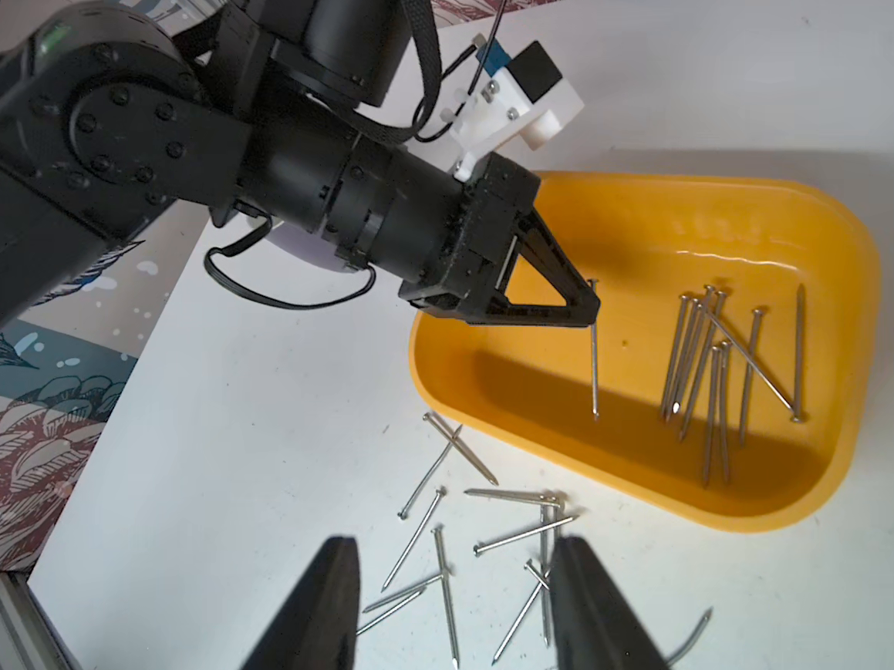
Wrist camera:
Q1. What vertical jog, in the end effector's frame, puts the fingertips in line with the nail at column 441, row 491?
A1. down 20.6 cm

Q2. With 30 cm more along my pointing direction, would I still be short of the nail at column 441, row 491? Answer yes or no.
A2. no

